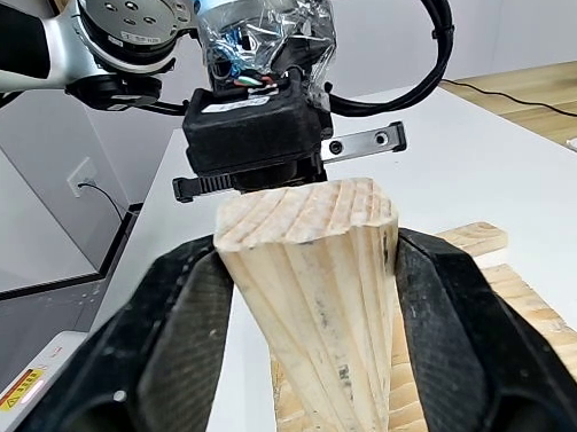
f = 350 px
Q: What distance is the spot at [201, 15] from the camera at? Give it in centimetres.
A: 17.2
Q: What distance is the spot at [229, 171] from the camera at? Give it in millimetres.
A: 136
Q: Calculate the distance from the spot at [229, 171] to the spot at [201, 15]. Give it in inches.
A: 3.5
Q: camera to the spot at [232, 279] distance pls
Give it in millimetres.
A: 95
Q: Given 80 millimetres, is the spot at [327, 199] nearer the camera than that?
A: No
